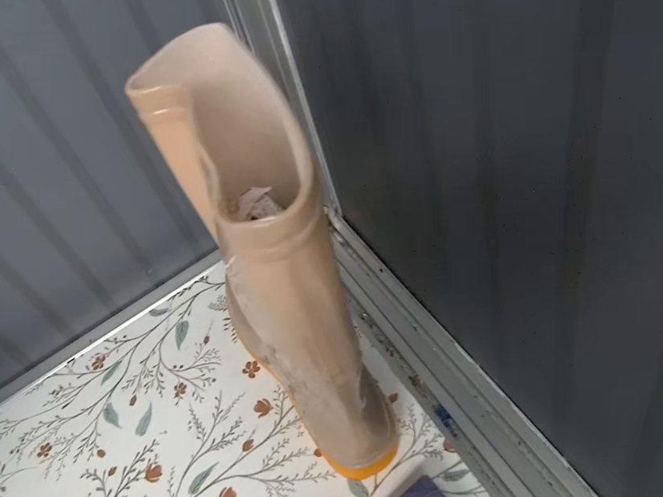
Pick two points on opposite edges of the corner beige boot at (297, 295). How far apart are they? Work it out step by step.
Physical size ≈ 28.1 cm
Endpoints: (179, 37), (378, 471)
Size in the image = √((378 - 179)² + (471 - 37)²) = 477 px
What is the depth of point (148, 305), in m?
0.579
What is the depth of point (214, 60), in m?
0.249
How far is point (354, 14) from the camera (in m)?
0.329
